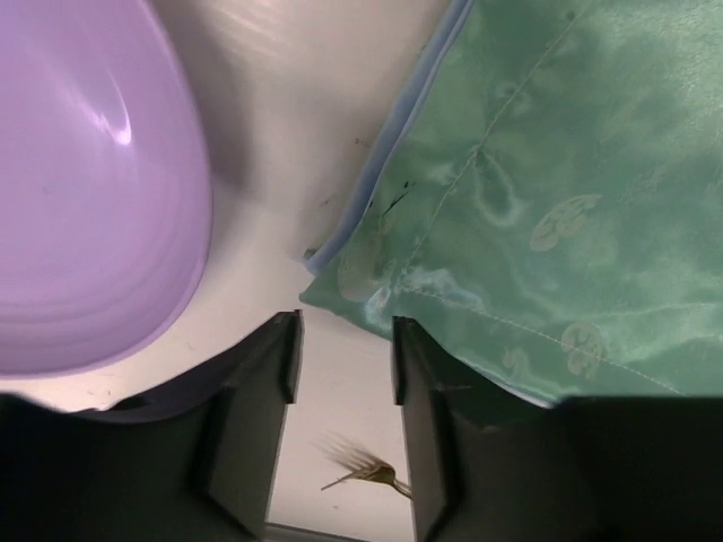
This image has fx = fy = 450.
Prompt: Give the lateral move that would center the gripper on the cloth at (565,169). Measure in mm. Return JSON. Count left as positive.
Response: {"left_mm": -77}

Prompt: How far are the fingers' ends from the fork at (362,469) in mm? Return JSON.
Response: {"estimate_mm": 174}

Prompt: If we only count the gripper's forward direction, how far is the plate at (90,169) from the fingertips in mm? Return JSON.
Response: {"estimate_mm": 40}

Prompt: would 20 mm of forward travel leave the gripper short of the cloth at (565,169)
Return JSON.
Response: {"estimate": true}

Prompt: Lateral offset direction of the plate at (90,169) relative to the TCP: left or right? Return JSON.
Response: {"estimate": "left"}

